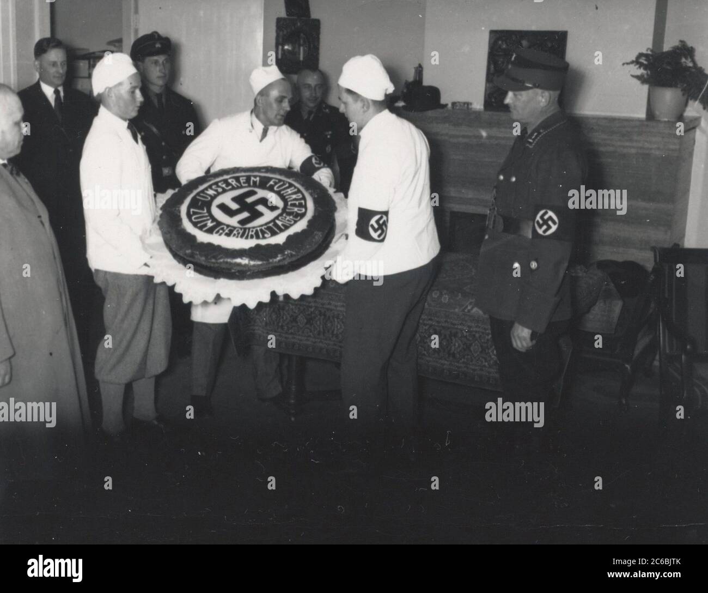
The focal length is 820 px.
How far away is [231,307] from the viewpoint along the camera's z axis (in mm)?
3793

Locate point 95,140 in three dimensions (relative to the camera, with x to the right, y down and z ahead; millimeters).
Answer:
(-1020, -615, 3223)

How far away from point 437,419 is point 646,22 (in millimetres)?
3683

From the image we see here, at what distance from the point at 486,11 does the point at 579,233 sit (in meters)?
1.99

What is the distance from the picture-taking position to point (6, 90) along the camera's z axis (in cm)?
259

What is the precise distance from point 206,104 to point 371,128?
424 centimetres

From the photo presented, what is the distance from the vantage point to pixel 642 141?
5840mm

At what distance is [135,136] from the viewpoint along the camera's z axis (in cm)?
336

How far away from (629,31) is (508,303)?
3814mm

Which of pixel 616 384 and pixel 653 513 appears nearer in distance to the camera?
pixel 653 513

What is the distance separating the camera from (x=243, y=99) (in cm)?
712

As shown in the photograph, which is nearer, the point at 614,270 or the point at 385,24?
the point at 614,270

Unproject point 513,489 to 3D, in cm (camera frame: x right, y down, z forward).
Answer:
(64, 77, 327)

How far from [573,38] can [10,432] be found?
5.08 m

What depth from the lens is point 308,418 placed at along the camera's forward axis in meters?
3.99

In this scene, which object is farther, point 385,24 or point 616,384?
point 385,24

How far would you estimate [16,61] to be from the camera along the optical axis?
4.49 meters

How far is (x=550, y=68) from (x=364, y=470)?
1.75 meters

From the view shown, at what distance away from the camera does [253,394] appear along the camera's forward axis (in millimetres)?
4285
